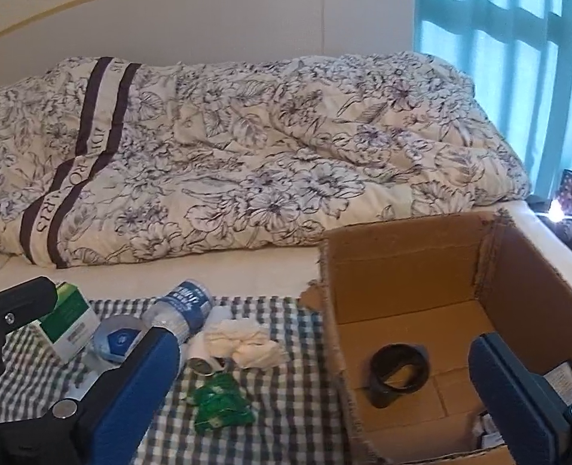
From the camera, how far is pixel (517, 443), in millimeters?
68 millimeters

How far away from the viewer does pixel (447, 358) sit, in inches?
15 inches

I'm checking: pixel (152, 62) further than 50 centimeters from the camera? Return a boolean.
true

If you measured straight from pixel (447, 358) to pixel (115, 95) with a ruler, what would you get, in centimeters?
98 centimeters

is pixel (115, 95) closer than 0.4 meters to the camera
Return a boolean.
false

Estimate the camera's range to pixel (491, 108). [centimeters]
129 centimeters

